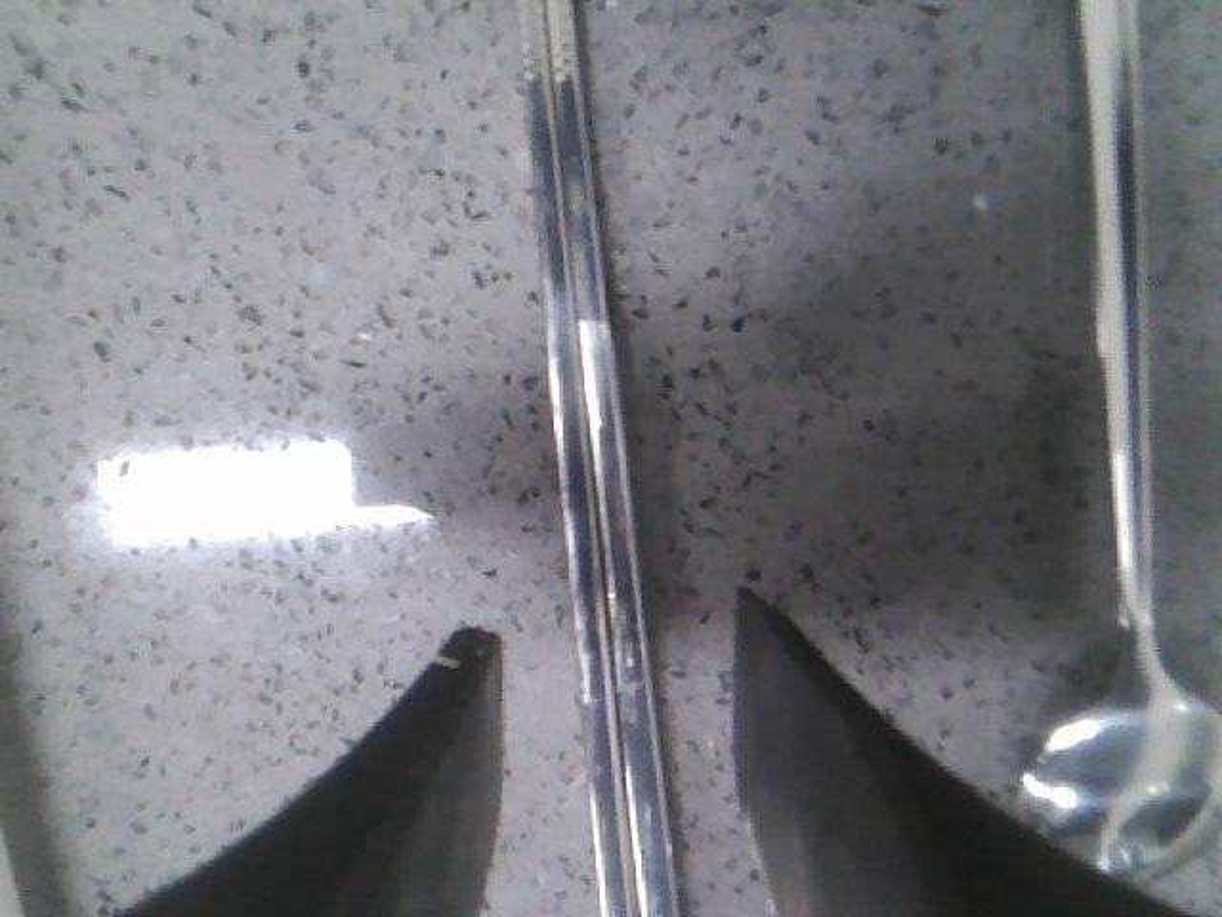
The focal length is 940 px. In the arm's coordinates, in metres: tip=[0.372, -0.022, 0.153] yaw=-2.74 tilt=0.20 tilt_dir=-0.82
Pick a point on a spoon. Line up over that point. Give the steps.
Spoon: pixel (1121, 784)
Spot straight below the gripper: (642, 589)
Offset right in the image ≈ 0.080 m
Offset up in the image ≈ -0.036 m
Image right, in the arm's axes = (cos(yaw), sin(yaw)) = (cos(-2.74), sin(-2.74)) = (-0.920, -0.391)
Image up, in the arm's axes = (-sin(yaw), cos(yaw)) = (0.391, -0.920)
Move = offset right * image right + offset up * image up = 0.080 * (-0.920, -0.391) + (-0.036) * (0.391, -0.920) = (-0.088, 0.002) m
Target = tip + move = (0.372, -0.022) + (-0.088, 0.002) = (0.284, -0.020) m
Length of the move = sqrt((-0.088)^2 + 0.002^2) = 0.088 m
Already lined up (within 0.02 m)? 0.088 >= 0.02, so no
